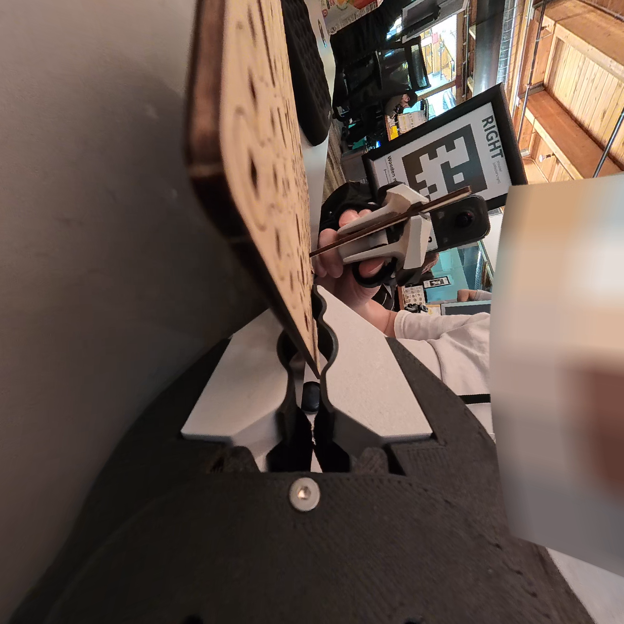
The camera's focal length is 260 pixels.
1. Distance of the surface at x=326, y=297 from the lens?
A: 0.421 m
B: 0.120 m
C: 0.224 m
B
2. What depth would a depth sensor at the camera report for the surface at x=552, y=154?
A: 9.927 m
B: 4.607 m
B
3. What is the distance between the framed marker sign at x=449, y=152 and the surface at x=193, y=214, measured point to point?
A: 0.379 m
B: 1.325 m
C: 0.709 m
C
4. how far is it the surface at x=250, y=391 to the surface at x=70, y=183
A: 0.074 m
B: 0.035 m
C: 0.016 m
A
